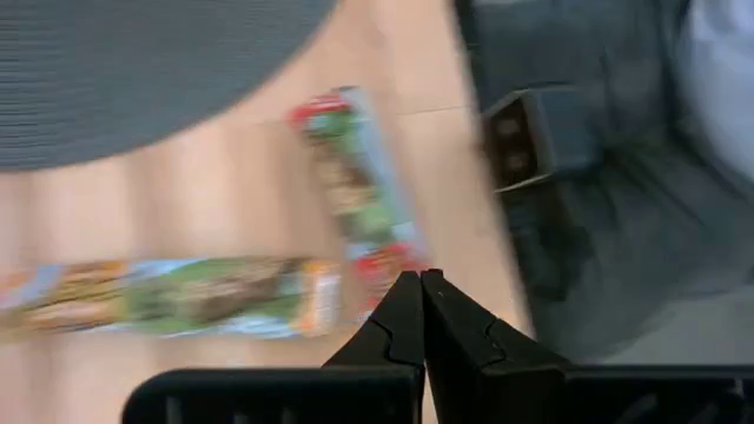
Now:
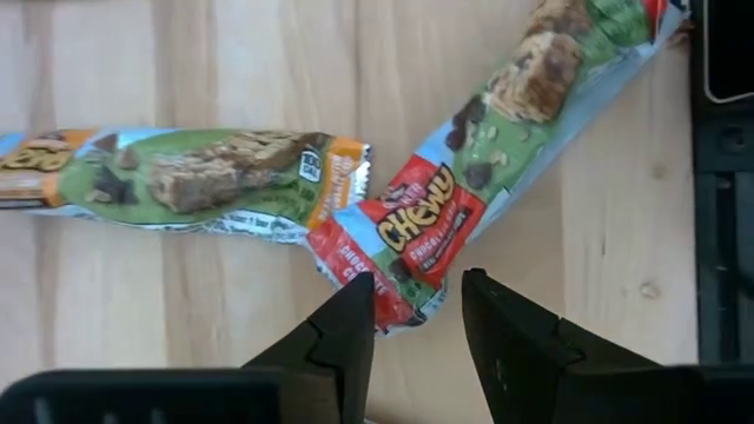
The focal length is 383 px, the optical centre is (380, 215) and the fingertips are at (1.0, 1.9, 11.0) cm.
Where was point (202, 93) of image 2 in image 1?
[177, 225]
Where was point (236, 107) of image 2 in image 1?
[202, 233]
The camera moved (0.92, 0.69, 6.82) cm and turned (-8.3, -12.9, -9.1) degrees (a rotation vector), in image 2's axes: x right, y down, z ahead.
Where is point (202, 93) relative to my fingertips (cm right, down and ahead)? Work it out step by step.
Same point in image 1: (177, 225)
Lens distortion: small
Corrected for the turn = (177, 225) rotated by (8.3, 12.9, 9.1) degrees = (280, 147)
Disparity in x = 280 − 202 = 78 px
Pixels from centre = 280 − 380 = -100 px
Depth = (focal length × move right − pixels from centre × move ahead) ÷ disparity = (383 × 0.92 − (-100) × 6.82) ÷ 78 = (352.36 − (-682)) ÷ 78 = 1034.36 ÷ 78 = 13.3 cm
Right of the camera = (x − centre x) × depth ÷ focal length = (202 − 380) × 13.3 ÷ 383 = -6.2 cm
Down from the camera = (y − centre y) × depth ÷ focal length = (93 − 215) × 13.3 ÷ 383 = -4.2 cm
Offset = (right, down, depth) − fingertips = (-6.2, -4.2, 13.3) − (1.0, 1.9, 11.0) = (-7.2, -6.1, 2.3) cm
If I closed now, would that point be between the fingertips? no
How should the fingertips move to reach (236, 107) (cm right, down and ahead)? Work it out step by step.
Same point in image 1: (202, 233)
Lens distortion: small
Corrected for the turn = (202, 233) rotated by (8.3, 12.9, 9.1) degrees = (301, 158)
Disparity in x = 301 − 236 = 65 px
Pixels from centre = 301 − 380 = -79 px
Depth = (focal length × move right − pixels from centre × move ahead) ÷ disparity = (383 × 0.92 − (-79) × 6.82) ÷ 65 = (352.36 − (-538.78)) ÷ 65 = 891.14 ÷ 65 = 13.7 cm
Right of the camera = (x − centre x) × depth ÷ focal length = (236 − 380) × 13.7 ÷ 383 = -5.2 cm
Down from the camera = (y − centre y) × depth ÷ focal length = (107 − 215) × 13.7 ÷ 383 = -3.9 cm
Offset = (right, down, depth) − fingertips = (-5.2, -3.9, 13.7) − (1.0, 1.9, 11.0) = (-6.2, -5.8, 2.7) cm
If I closed now, would that point be between the fingertips? no
